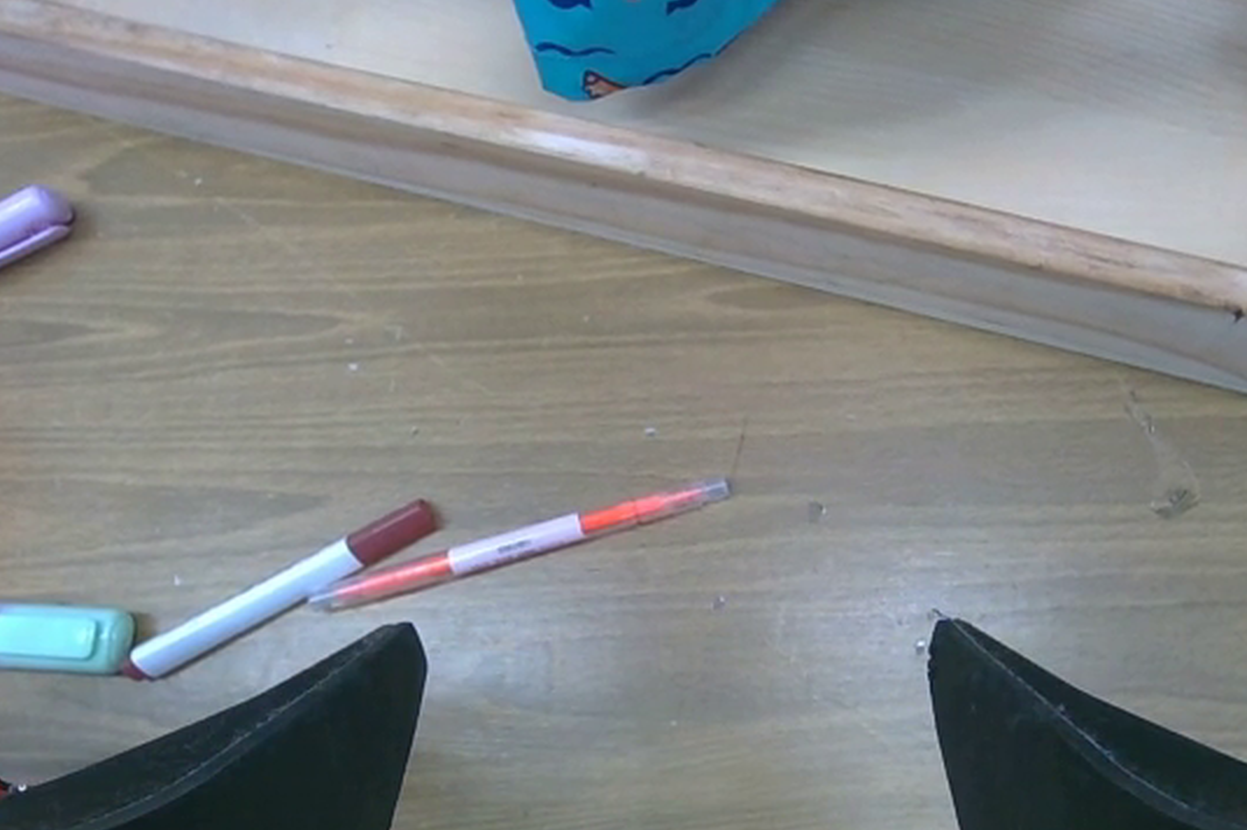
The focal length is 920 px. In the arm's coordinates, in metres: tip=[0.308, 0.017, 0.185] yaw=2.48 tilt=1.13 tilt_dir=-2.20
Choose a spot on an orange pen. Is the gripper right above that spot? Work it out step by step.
Orange pen: pixel (492, 553)
Where the gripper would land: (732, 710)
Gap right in the image ≈ -0.083 m
Gap up in the image ≈ 0.056 m
Image right, in the arm's axes = (cos(yaw), sin(yaw)) = (cos(2.48), sin(2.48)) = (-0.789, 0.614)
Image up, in the arm's axes = (-sin(yaw), cos(yaw)) = (-0.614, -0.789)
Move = gap right · image right + gap up · image up = -0.083 · (-0.789, 0.614) + 0.056 · (-0.614, -0.789) = (0.031, -0.095) m
Goal = tip + move = (0.308, 0.017) + (0.031, -0.095) = (0.339, -0.078) m
Distance to move = √(0.031² + (-0.095)²) = 0.100 m
Lined up (within 0.02 m)? 0.100 ≥ 0.02, so no
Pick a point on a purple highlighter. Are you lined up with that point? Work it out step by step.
Purple highlighter: pixel (26, 222)
Where the gripper would land: (732, 710)
Gap right in the image ≈ -0.277 m
Gap up in the image ≈ 0.194 m
Image right, in the arm's axes = (cos(yaw), sin(yaw)) = (cos(2.48), sin(2.48)) = (-0.789, 0.614)
Image up, in the arm's axes = (-sin(yaw), cos(yaw)) = (-0.614, -0.789)
Move = gap right · image right + gap up · image up = -0.277 · (-0.789, 0.614) + 0.194 · (-0.614, -0.789) = (0.099, -0.323) m
Goal = tip + move = (0.308, 0.017) + (0.099, -0.323) = (0.407, -0.306) m
Distance to move = √(0.099² + (-0.323)²) = 0.338 m
Lined up (within 0.02 m)? 0.338 ≥ 0.02, so no
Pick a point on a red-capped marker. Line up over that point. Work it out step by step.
Red-capped marker: pixel (399, 530)
Where the gripper would land: (732, 710)
Gap right in the image ≈ -0.119 m
Gap up in the image ≈ 0.066 m
Image right, in the arm's axes = (cos(yaw), sin(yaw)) = (cos(2.48), sin(2.48)) = (-0.789, 0.614)
Image up, in the arm's axes = (-sin(yaw), cos(yaw)) = (-0.614, -0.789)
Move = gap right · image right + gap up · image up = -0.119 · (-0.789, 0.614) + 0.066 · (-0.614, -0.789) = (0.053, -0.125) m
Goal = tip + move = (0.308, 0.017) + (0.053, -0.125) = (0.361, -0.108) m
Distance to move = √(0.053² + (-0.125)²) = 0.136 m
Lined up before moving (within 0.02 m)? 0.136 ≥ 0.02, so no
